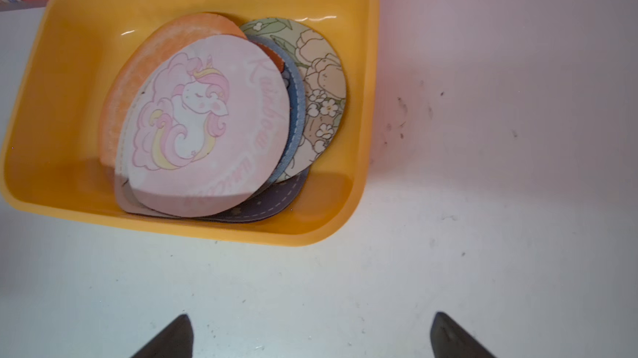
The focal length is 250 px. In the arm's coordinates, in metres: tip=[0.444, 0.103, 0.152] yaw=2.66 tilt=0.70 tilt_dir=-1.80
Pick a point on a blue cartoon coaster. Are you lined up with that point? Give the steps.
Blue cartoon coaster: at (290, 71)
Spot straight below the gripper: (348, 279)
Error right in the picture: about -0.054 m
Error up in the picture: about 0.192 m
Picture right, in the arm's axes = (cos(yaw), sin(yaw)) = (cos(2.66), sin(2.66)) = (-0.886, 0.463)
Picture up, in the arm's axes = (-sin(yaw), cos(yaw)) = (-0.463, -0.886)
Move = error right * picture right + error up * picture up = -0.054 * (-0.886, 0.463) + 0.192 * (-0.463, -0.886) = (-0.041, -0.195) m
New position = tip + move = (0.444, 0.103) + (-0.041, -0.195) = (0.403, -0.092) m
Length of the move = sqrt((-0.041)^2 + (-0.195)^2) = 0.199 m
Lined up (within 0.02 m)? 0.199 >= 0.02, so no
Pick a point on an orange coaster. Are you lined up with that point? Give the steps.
Orange coaster: at (187, 29)
Spot straight below the gripper: (348, 279)
Error right in the picture: about -0.185 m
Error up in the picture: about 0.263 m
Picture right, in the arm's axes = (cos(yaw), sin(yaw)) = (cos(2.66), sin(2.66)) = (-0.886, 0.463)
Picture up, in the arm's axes = (-sin(yaw), cos(yaw)) = (-0.463, -0.886)
Move = error right * picture right + error up * picture up = -0.185 * (-0.886, 0.463) + 0.263 * (-0.463, -0.886) = (0.042, -0.319) m
New position = tip + move = (0.444, 0.103) + (0.042, -0.319) = (0.486, -0.216) m
Length of the move = sqrt(0.042^2 + (-0.319)^2) = 0.322 m
Lined up (within 0.02 m)? 0.322 >= 0.02, so no
